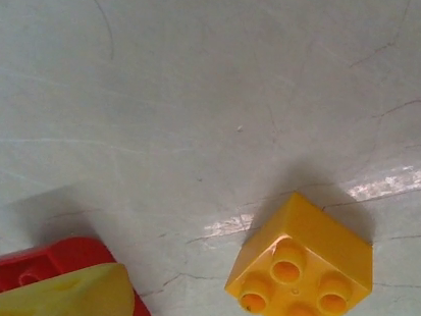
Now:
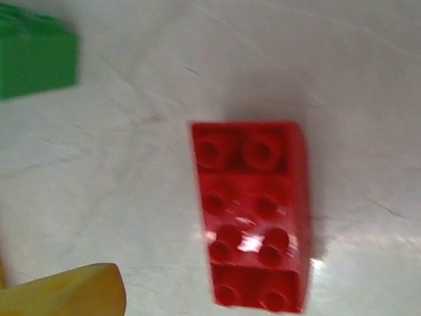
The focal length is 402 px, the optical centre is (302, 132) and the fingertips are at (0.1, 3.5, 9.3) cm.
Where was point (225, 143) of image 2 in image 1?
[5, 282]
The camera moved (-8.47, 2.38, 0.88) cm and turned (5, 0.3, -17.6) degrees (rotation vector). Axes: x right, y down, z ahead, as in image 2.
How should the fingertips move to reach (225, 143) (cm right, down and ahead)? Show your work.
In image 1: (5, 282)
Lens distortion: small
With the camera's turn undone = (5, 282) rotated by (-5, -0.3, 17.6) degrees = (-44, 222)
Disparity in x = -44 - 225 = -269 px
Pixels from centre = -44 - 302 = -346 px
Depth = (focal length * move right - pixels from centre * move ahead) / disparity = (402 * (-8.47) - (-346) * 0.88) / (-269) = (-3404.94 - (-304.48)) / (-269) = -3100.46 / (-269) = 11.5 cm
Right of the camera = (x - centre x) * depth / focal length = (225 - 302) * 11.5 / 402 = -2.2 cm
Down from the camera = (y - centre y) * depth / focal length = (143 - 132) * 11.5 / 402 = 0.3 cm
Offset = (right, down, depth) - fingertips = (-2.2, 0.3, 11.5) - (0.1, 3.5, 9.3) = (-2.3, -3.2, 2.2) cm
Between the fingers? no
